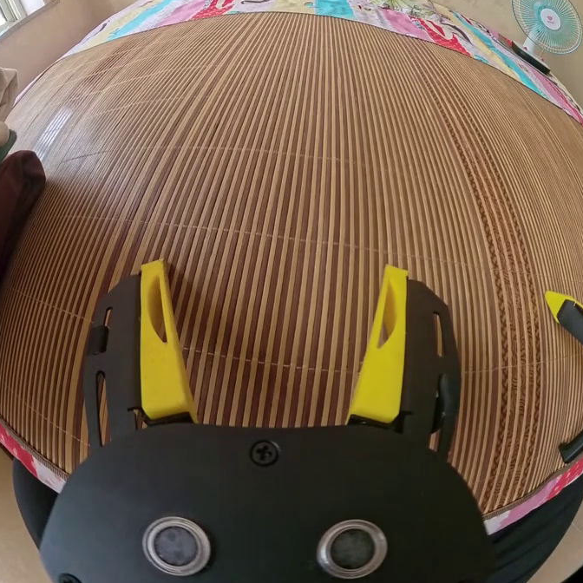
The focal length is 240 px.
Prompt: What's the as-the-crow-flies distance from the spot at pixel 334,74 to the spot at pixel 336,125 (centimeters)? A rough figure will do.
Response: 14 cm.

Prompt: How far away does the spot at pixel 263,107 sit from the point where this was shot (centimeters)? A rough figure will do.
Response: 23 cm.

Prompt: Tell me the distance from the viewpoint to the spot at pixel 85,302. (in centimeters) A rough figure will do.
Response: 16 cm.

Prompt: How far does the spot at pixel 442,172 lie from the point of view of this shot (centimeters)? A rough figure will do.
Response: 22 cm.

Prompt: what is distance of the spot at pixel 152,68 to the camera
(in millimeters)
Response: 271 mm.

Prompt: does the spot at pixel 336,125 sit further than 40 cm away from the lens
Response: No.

